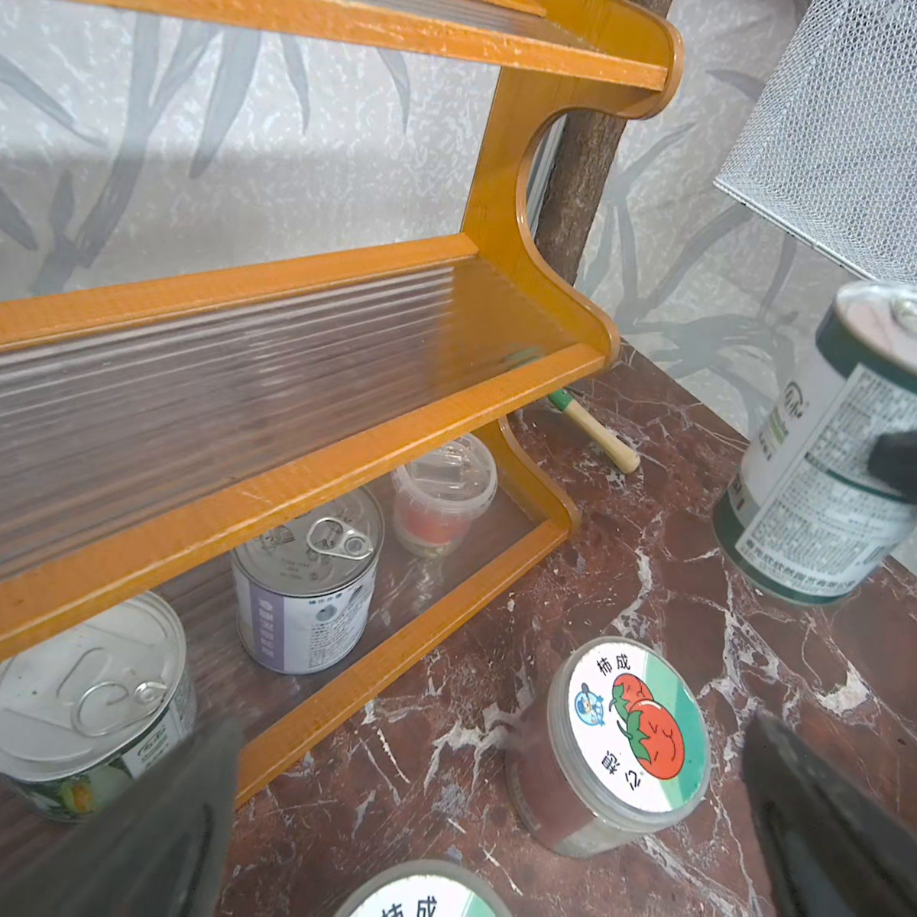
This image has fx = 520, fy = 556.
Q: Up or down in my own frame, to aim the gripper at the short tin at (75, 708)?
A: Down.
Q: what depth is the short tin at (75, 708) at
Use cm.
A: 20 cm.
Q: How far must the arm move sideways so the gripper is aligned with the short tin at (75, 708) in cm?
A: 16 cm to the left.
